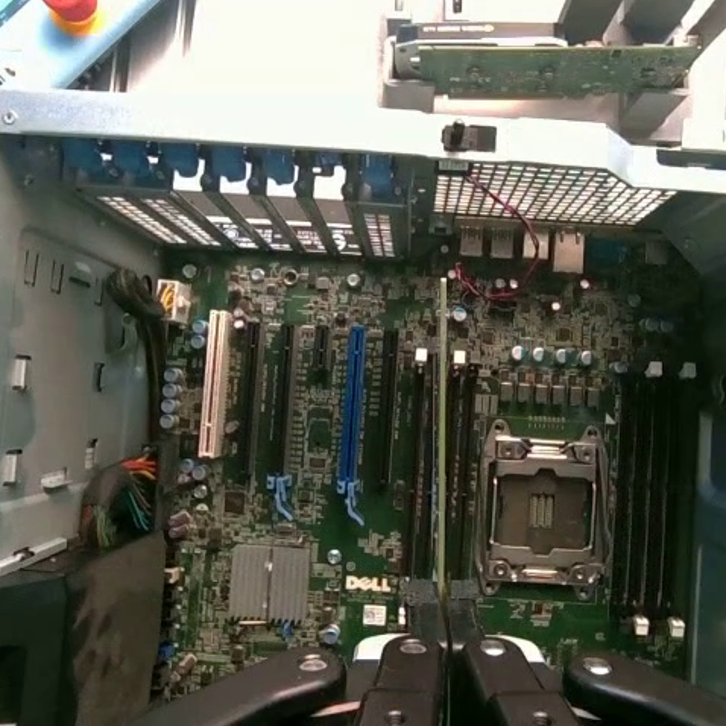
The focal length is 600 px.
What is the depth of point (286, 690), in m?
0.080
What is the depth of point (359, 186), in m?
0.256
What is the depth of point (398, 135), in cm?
21.6
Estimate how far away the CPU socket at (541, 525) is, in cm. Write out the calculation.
Actual size: about 8.5 cm
Edge pixels: (537, 584), (547, 440)
Size in pixels = sqrt((547 - 537)^2 + (584 - 440)^2) = 144 px
Depth = focal length * actual size / size in pixels = 600 * 8.5 / 144 = 35.4 cm
